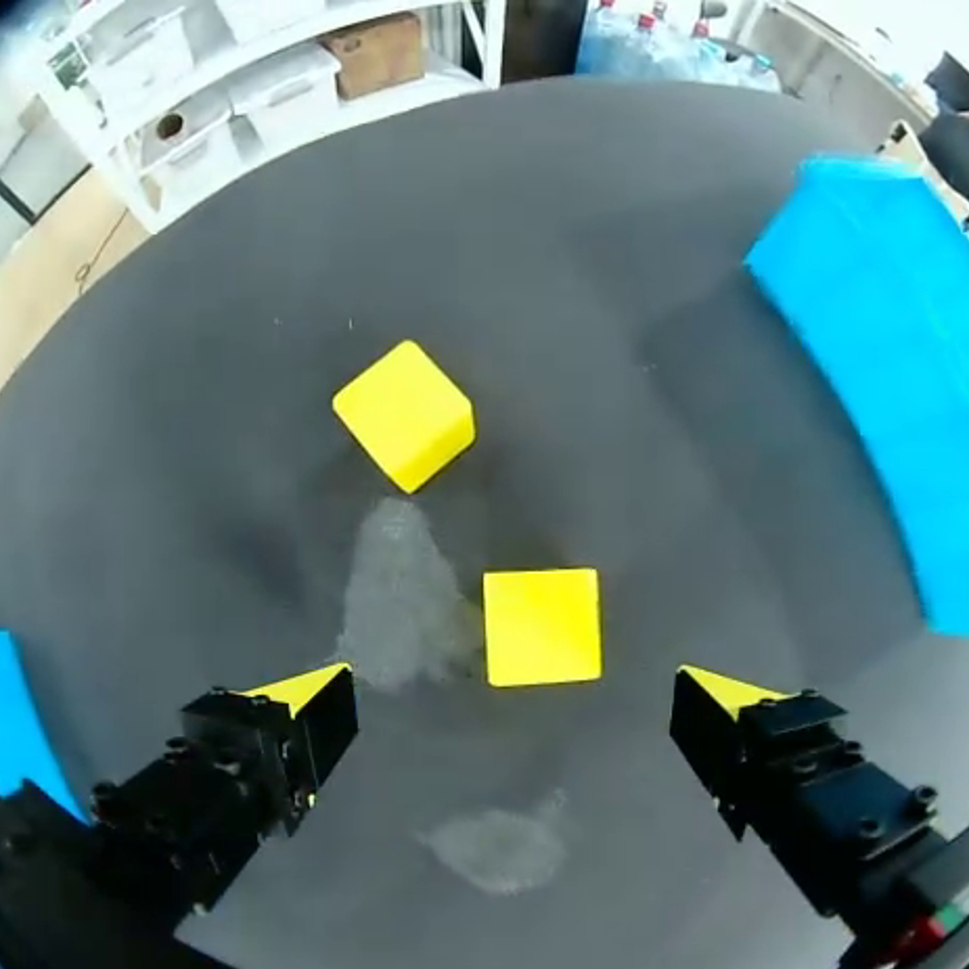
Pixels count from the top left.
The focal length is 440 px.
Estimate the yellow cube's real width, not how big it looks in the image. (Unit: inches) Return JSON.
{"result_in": 1.2}
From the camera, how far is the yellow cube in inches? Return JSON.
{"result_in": 4.5}
